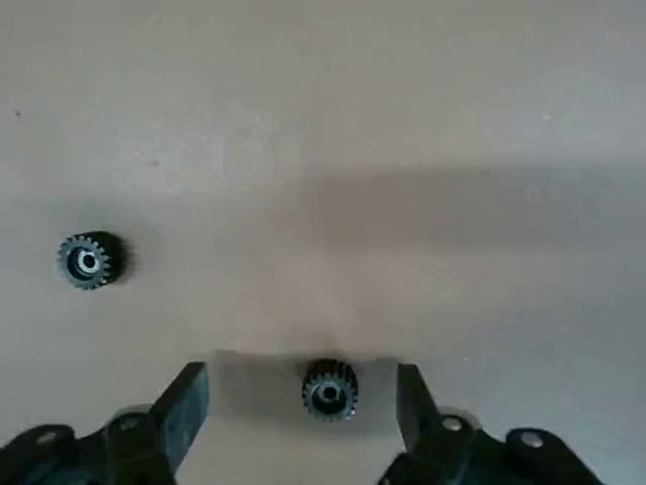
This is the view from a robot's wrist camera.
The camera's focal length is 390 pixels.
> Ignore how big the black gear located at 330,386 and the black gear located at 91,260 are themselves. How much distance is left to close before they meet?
approx. 0.082 m
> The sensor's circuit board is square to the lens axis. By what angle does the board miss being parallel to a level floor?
approx. 10 deg
